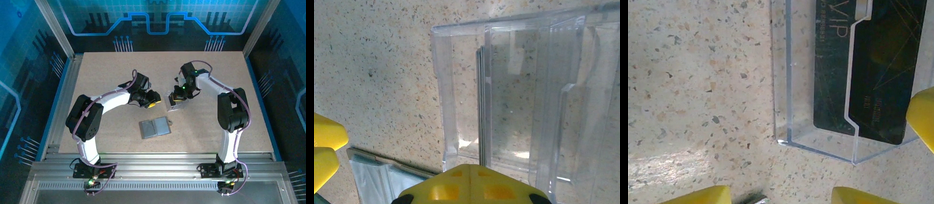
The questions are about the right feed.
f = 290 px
Q: Give the sideways, vertical and forward/back distances from the fingertips to the black credit card at <870, 60>.
A: right: 1.8 inches, then up: 0.8 inches, then forward: 2.9 inches
